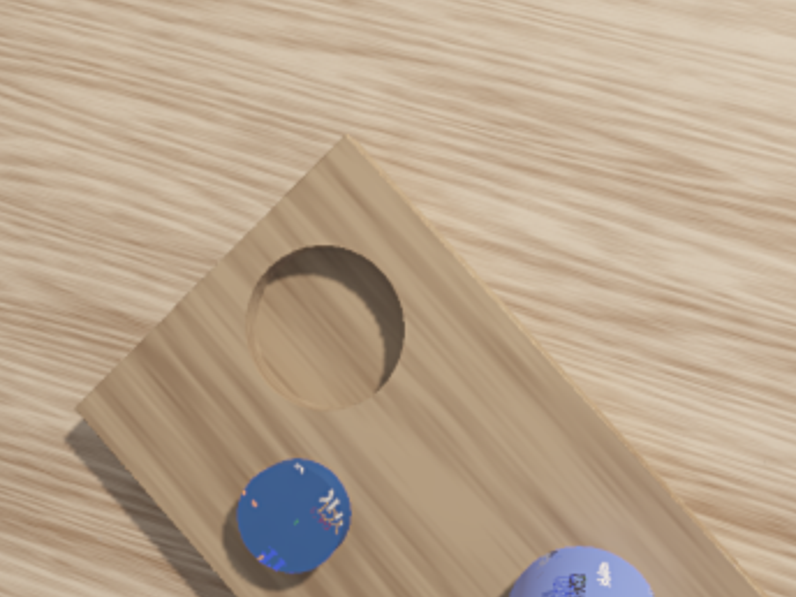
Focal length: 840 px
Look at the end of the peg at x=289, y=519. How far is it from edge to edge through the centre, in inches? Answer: 1.2 inches
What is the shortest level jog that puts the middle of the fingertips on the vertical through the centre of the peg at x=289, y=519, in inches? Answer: 2.0 inches
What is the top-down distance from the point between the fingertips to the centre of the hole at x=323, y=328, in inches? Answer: 2.7 inches
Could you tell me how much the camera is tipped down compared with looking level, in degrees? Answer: 78°
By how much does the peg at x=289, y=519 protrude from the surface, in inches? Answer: 0.4 inches
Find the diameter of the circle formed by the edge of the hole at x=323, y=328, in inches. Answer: 1.9 inches
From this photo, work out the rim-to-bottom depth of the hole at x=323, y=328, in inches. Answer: 0.4 inches
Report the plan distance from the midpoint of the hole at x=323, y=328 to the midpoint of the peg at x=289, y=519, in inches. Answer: 2.1 inches
